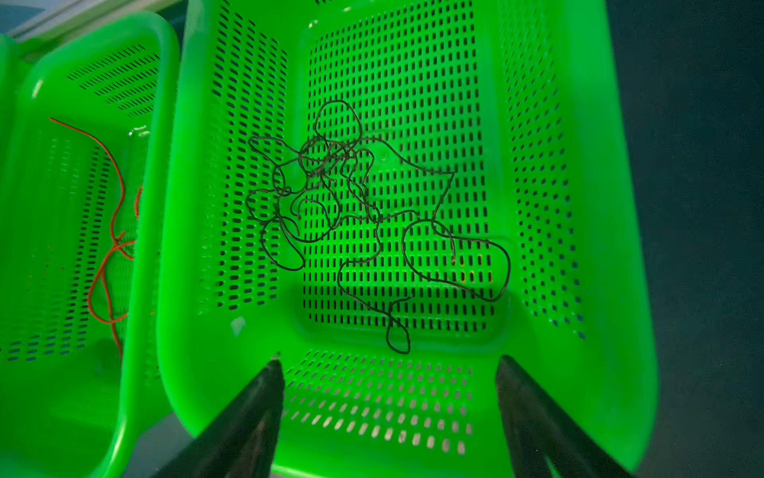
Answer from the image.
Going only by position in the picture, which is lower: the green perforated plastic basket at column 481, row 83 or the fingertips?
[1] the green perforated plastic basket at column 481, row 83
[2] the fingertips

2

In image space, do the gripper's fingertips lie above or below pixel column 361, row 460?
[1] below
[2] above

2

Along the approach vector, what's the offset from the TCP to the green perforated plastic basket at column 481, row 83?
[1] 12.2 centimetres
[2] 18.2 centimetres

2

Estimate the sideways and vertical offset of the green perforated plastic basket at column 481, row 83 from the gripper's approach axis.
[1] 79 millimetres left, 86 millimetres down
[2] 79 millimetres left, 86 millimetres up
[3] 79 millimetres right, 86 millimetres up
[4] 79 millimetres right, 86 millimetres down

3

